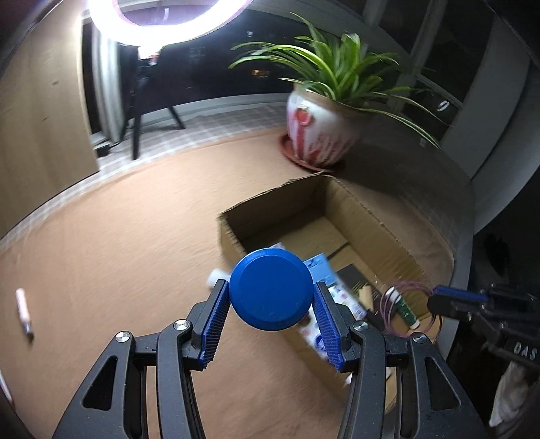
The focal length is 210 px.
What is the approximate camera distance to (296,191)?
267mm

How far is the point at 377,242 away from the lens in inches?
9.92

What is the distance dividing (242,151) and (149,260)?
26.7cm

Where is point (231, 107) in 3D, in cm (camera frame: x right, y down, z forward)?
(-11.5, -35.7, 52.0)

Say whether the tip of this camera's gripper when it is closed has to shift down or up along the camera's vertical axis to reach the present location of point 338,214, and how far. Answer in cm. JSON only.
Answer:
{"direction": "up", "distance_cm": 5.7}

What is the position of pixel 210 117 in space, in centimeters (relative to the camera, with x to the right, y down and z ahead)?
(-15.5, -28.7, 45.9)

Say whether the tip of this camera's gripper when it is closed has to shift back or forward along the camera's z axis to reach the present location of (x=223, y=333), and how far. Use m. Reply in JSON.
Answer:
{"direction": "forward", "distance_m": 0.062}

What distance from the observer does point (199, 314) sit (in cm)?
8.6

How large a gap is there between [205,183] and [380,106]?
4.392 feet

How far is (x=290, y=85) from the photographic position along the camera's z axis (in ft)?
2.01

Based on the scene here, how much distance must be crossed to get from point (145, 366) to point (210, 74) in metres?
0.61

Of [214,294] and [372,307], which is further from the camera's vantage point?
[372,307]

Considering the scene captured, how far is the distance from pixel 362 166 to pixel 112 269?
52.5cm

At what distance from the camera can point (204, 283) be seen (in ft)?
0.72

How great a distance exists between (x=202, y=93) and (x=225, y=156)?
0.917 feet

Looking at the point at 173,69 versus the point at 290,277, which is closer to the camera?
the point at 290,277

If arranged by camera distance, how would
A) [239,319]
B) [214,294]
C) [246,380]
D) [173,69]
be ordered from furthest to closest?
1. [173,69]
2. [239,319]
3. [246,380]
4. [214,294]

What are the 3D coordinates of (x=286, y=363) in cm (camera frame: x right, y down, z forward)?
(1.5, 14.0, 18.4)

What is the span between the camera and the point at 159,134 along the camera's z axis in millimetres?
383

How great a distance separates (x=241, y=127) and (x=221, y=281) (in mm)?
433

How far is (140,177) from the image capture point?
29.5 cm

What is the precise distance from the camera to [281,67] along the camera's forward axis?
0.53 meters

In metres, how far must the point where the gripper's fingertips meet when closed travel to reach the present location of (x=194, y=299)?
0.12

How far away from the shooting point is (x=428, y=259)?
1.033 feet

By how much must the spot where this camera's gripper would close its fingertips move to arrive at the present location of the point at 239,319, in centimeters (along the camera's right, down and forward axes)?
(-3.4, 6.0, 7.5)

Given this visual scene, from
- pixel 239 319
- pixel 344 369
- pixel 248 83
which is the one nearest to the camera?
pixel 344 369

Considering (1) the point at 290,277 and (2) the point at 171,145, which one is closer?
(1) the point at 290,277
